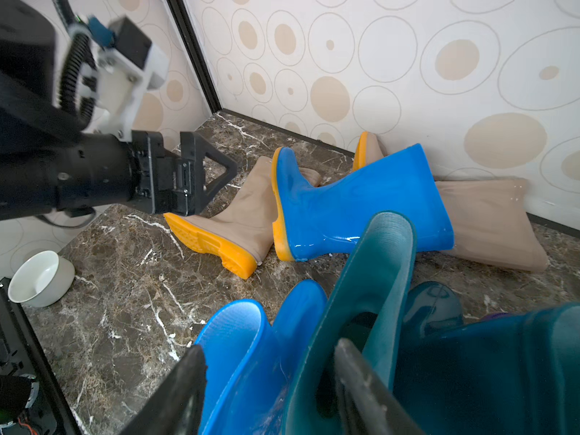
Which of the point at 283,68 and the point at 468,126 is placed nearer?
the point at 468,126

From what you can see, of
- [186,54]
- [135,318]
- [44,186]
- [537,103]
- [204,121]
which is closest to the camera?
[44,186]

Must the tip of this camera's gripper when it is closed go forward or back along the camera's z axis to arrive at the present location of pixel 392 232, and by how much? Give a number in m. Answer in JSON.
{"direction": "forward", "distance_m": 0.092}

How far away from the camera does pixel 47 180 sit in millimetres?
148

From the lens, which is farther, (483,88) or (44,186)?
(483,88)

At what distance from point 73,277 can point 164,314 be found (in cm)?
26.1

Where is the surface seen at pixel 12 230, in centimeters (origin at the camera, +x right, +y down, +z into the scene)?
(-65.5, 2.8, 51.6)

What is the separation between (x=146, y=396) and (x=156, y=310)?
5.17 inches

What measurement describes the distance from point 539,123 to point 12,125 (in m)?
0.612

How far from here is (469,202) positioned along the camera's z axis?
45.4 centimetres

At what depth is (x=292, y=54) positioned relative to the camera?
1.834ft

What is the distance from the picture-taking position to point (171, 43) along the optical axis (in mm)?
659

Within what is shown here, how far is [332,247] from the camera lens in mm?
428

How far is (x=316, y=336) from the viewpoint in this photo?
0.154 m

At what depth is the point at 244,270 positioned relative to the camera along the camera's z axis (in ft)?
1.432

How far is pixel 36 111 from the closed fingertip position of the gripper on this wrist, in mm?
163

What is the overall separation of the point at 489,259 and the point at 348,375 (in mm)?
452

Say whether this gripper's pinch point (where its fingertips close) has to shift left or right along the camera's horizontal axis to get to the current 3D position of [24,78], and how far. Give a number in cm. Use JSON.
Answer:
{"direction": "left", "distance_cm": 12.2}

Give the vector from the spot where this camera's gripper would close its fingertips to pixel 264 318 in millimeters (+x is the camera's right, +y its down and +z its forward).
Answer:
(-11, 15, 72)

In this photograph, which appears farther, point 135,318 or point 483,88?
point 135,318

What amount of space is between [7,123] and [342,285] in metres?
0.208

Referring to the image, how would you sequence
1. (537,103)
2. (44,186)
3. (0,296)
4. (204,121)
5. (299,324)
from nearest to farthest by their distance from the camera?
1. (44,186)
2. (299,324)
3. (537,103)
4. (0,296)
5. (204,121)

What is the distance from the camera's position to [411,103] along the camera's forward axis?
0.494 metres

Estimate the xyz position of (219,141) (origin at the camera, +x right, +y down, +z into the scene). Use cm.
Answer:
(-21.2, -21.1, 71.1)

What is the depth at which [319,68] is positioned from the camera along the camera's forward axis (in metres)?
0.549

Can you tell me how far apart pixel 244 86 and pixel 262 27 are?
0.611 feet

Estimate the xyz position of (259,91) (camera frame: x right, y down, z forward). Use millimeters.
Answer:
(-92, -339, 695)
